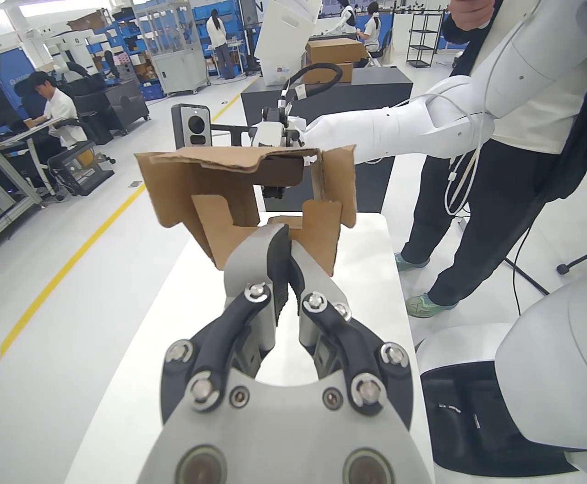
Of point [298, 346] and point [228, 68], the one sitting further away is point [228, 68].
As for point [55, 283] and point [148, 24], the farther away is point [148, 24].
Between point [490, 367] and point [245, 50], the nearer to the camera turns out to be point [490, 367].
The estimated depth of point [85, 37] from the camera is 9 ft.
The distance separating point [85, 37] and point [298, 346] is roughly 17 ft.
